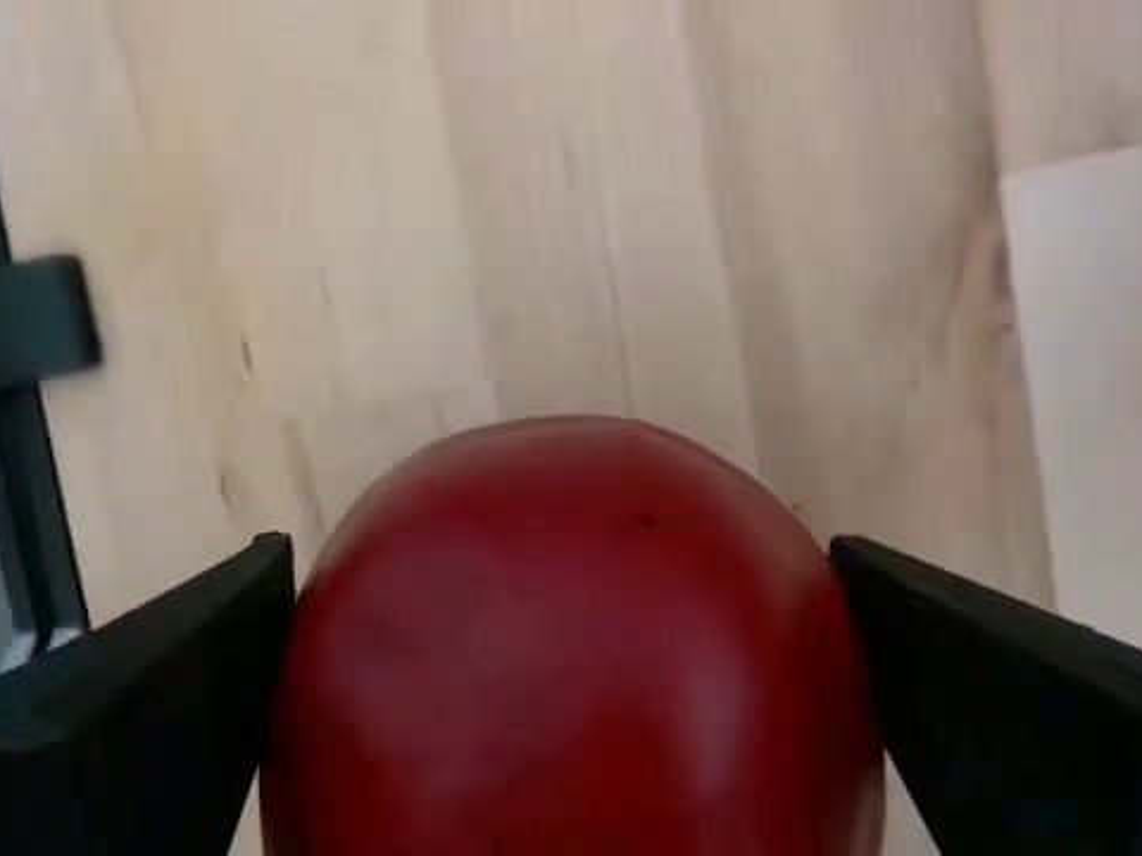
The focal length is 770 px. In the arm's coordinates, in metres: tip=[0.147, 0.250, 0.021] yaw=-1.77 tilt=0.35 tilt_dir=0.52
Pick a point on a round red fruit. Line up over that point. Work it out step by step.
Round red fruit: at (565, 643)
Going straight down, the gripper lands at: (574, 562)
Gap right in the image: about 0.004 m
Gap up in the image: about 0.002 m
Image right, in the arm's axes = (cos(yaw), sin(yaw)) = (cos(-1.77), sin(-1.77)) = (-0.198, -0.980)
Image up, in the arm's axes = (-sin(yaw), cos(yaw)) = (0.980, -0.198)
Move = gap right * image right + gap up * image up = 0.004 * (-0.198, -0.980) + 0.002 * (0.980, -0.198) = (0.001, -0.004) m
Goal = tip + move = (0.147, 0.250) + (0.001, -0.004) = (0.148, 0.246) m
Length of the move = sqrt(0.001^2 + (-0.004)^2) = 0.004 m
Lined up before moving (within 0.02 m)? 0.004 < 0.02, so yes
